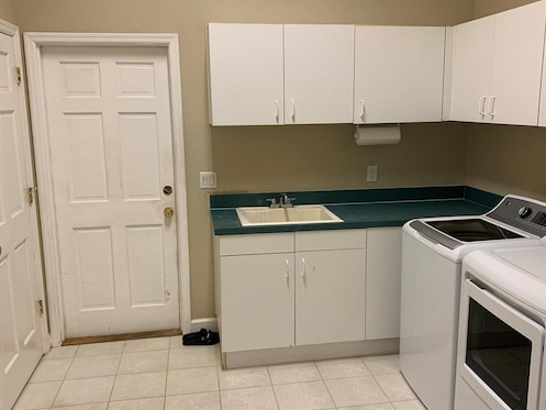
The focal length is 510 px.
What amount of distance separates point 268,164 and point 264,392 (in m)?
1.44

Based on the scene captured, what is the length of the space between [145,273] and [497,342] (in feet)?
7.60

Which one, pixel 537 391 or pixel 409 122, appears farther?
pixel 409 122

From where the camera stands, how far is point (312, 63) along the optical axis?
301cm

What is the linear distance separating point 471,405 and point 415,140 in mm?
1900

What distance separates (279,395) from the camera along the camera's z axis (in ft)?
9.26

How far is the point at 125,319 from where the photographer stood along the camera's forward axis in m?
3.57

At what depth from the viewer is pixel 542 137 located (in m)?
2.86

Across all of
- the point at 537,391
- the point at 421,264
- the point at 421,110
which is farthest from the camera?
the point at 421,110

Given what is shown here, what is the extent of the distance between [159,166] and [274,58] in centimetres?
105

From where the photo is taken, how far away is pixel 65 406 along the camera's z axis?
2.77m

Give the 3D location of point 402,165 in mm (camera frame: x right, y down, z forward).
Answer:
(910, -277, 3572)

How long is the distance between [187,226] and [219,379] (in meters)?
1.00

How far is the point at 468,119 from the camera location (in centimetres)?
299

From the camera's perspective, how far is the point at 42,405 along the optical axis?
2782mm

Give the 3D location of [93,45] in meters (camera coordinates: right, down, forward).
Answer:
(-1.10, -0.98, 3.17)

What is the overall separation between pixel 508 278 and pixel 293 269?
1.32 m

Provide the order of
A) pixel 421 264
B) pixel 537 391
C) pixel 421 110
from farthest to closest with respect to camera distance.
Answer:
pixel 421 110 > pixel 421 264 > pixel 537 391

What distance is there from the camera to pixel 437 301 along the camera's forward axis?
247 cm

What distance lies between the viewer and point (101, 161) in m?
3.33

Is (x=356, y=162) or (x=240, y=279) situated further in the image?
(x=356, y=162)

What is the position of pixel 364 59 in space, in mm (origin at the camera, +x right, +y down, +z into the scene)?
(542, -861, 3033)
